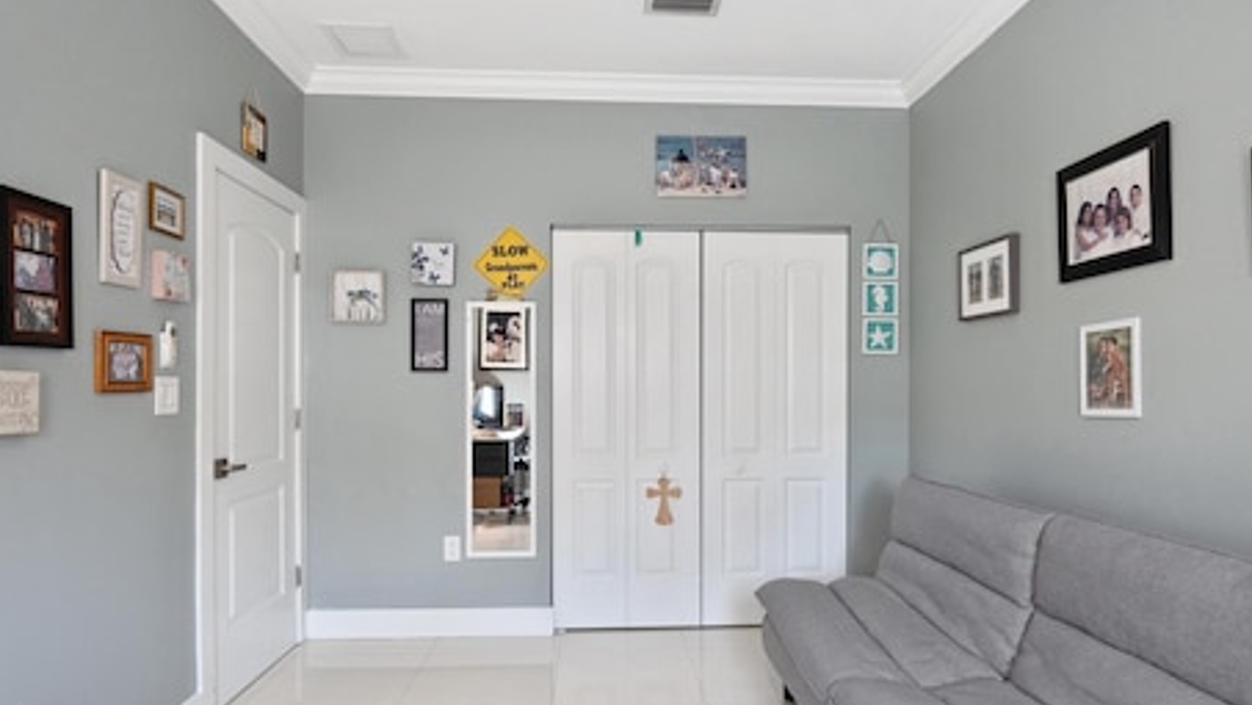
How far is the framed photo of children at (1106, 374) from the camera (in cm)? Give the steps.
Endpoints: (1110, 321), (1110, 419)
True size ≈ 30.6 cm
Size in pixels = 419 - 321 = 98 px
Focal length ≈ 750 px
Depth = focal length * true size / size in pixels = 750 * 30.6 / 98 = 234.2 cm
